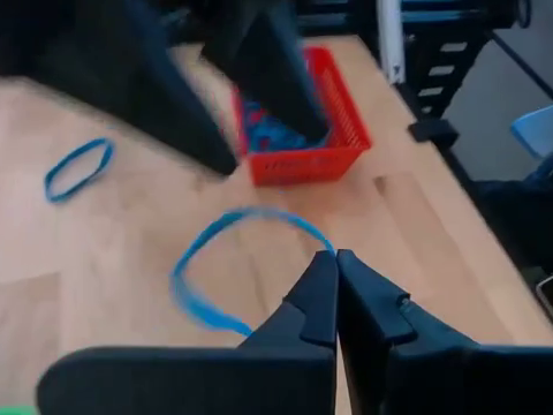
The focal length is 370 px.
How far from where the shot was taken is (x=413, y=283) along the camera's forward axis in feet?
1.006

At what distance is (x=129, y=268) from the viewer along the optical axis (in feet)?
0.969

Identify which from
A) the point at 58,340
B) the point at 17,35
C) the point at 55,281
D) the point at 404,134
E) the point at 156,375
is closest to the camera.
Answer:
the point at 156,375

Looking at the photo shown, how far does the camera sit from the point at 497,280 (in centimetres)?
31.4

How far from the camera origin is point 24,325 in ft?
0.870

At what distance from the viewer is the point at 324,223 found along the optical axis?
0.335 meters

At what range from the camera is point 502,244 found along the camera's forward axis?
0.336 meters

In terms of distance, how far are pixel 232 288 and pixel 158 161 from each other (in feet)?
0.479

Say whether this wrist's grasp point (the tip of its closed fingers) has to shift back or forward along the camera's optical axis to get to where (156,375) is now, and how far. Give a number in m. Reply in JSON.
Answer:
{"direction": "back", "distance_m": 0.073}

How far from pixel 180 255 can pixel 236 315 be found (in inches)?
2.68

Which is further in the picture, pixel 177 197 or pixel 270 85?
pixel 177 197

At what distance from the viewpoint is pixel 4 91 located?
0.394m

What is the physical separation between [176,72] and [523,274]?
34.3 centimetres

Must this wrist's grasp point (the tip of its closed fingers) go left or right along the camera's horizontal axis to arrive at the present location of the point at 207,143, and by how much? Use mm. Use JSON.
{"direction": "left", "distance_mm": 37}

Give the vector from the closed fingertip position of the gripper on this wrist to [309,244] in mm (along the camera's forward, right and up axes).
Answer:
(212, 11, -12)

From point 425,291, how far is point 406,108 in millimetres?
233

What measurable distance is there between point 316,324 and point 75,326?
0.258 metres

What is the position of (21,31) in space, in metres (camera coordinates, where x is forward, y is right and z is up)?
(0.107, -0.070, 0.048)

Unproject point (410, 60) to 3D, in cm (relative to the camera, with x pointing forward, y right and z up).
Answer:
(57.3, 21.1, 23.0)

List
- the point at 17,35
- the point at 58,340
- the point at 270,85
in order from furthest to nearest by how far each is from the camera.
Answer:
the point at 58,340, the point at 270,85, the point at 17,35

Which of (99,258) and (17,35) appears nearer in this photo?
(17,35)

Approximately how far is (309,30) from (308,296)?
19.73 inches

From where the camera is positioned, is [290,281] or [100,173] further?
[100,173]

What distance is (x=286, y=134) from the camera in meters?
0.365

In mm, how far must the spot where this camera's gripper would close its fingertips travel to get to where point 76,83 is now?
97

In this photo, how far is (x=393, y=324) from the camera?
0.064 metres

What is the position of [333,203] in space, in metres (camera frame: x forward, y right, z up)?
(0.348, 0.054, 0.004)
